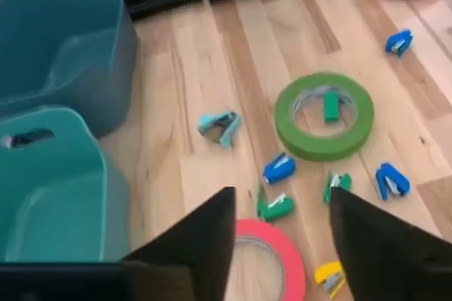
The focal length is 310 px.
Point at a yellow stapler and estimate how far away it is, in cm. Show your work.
Pixel: (329, 272)
Endpoints: (321, 265), (341, 286)
Size in pixels = √((341 - 321)² + (286 - 265)²) = 29 px
Actual size ≈ 2.8 cm
Distance = focal length · actual size / size in pixels = 310 · 2.8 / 29 = 29.9 cm
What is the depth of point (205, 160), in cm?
40.3
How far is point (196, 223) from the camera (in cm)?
7.6
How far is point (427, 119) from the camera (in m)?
0.381
